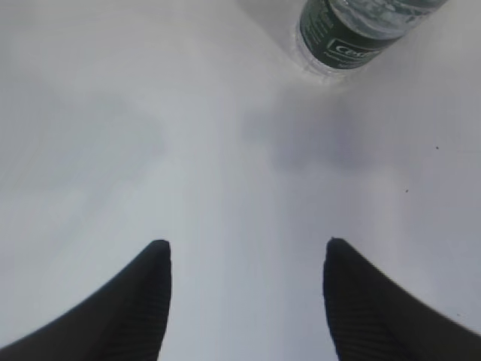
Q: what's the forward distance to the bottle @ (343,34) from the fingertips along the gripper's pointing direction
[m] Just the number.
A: 0.115
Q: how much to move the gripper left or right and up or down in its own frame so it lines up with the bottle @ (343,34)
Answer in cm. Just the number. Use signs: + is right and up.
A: [5.3, 6.8]
